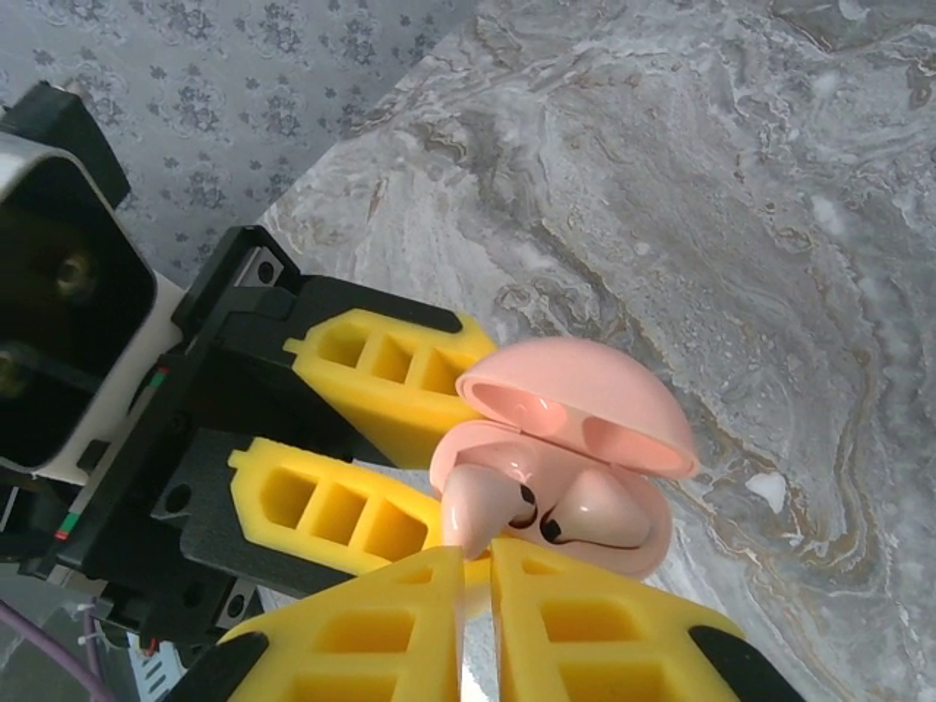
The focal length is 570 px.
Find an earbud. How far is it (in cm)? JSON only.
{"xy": [595, 512], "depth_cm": 10.1}
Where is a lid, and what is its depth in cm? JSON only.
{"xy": [576, 394], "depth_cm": 9.6}
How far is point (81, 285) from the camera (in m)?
0.105
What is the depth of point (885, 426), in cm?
29.9
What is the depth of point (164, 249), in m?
0.636
